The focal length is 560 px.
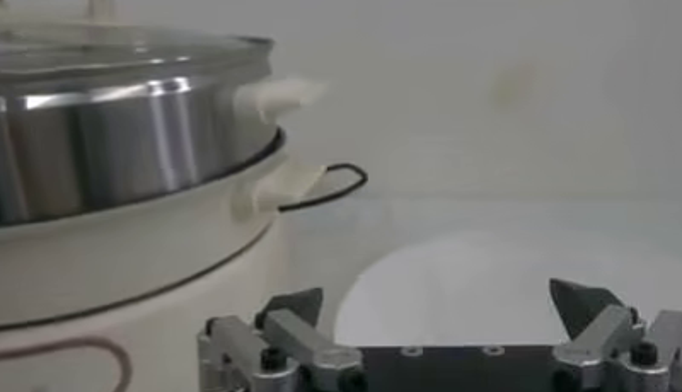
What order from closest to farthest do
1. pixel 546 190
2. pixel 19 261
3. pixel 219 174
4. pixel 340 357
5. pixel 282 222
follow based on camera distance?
1. pixel 340 357
2. pixel 19 261
3. pixel 219 174
4. pixel 282 222
5. pixel 546 190

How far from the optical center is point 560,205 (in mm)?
655

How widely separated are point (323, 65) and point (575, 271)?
0.381m

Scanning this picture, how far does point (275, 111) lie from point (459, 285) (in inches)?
9.24

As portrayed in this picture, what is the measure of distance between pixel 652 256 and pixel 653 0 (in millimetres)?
325

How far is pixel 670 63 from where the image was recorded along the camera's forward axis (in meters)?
0.621

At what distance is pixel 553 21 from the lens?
62.6cm

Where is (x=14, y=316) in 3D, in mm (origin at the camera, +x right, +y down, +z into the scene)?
(-175, 64, 331)

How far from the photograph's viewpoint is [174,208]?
1.109 feet

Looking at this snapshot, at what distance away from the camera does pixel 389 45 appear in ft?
2.187

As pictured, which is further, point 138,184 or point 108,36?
point 108,36

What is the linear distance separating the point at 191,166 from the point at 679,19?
1.906 feet

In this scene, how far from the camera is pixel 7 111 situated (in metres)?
0.292

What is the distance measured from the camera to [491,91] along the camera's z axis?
66.4 cm

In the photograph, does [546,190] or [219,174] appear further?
[546,190]

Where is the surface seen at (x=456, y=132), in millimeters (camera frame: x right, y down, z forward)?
(144, -80, 687)

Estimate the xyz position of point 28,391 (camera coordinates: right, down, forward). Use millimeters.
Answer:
(-172, 108, 342)

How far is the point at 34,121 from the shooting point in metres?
0.296

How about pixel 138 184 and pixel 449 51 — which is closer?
pixel 138 184

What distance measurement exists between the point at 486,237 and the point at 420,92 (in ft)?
0.735

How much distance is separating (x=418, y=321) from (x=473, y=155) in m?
0.309

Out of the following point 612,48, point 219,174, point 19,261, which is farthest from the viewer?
point 612,48

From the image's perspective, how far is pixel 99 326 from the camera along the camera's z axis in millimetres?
343
